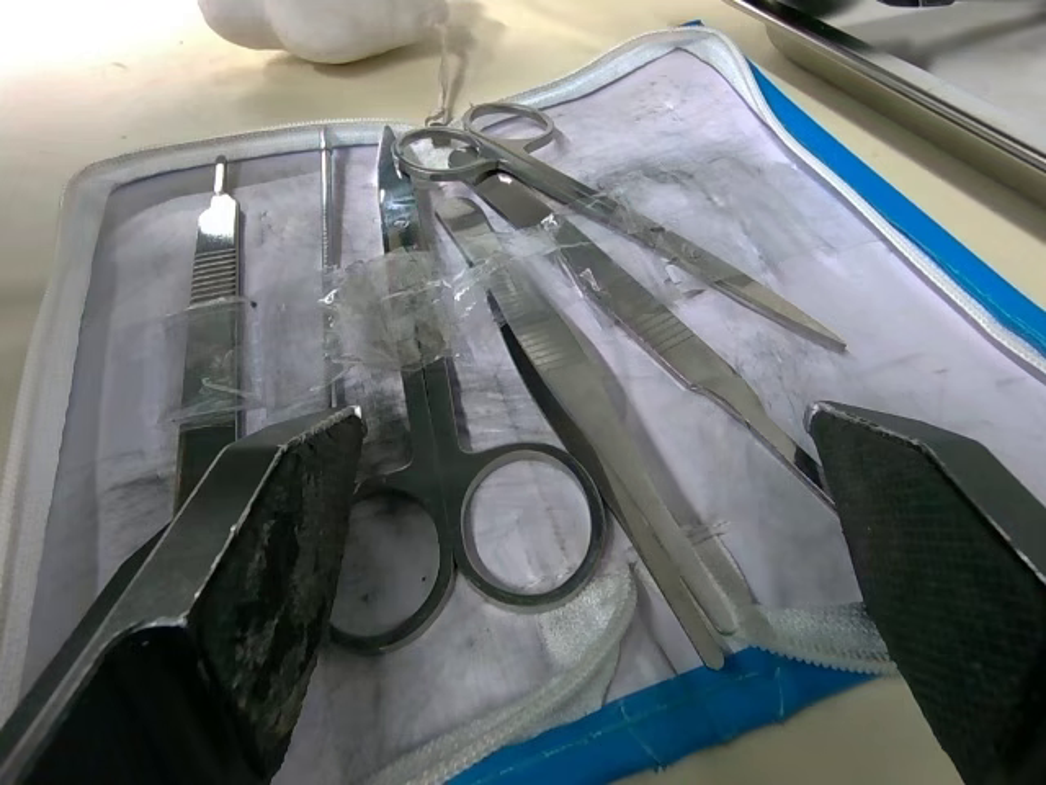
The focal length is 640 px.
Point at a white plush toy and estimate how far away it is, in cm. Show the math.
Location: (321, 31)
Edges: (216, 31), (429, 31)
Apparent size = 429 - 216 = 213 px
True size: about 7.5 cm
Depth = focal length * true size / apparent size = 640 * 7.5 / 213 = 22.5 cm
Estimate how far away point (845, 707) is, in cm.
7.9
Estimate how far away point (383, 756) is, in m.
0.076
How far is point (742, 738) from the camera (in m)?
0.076
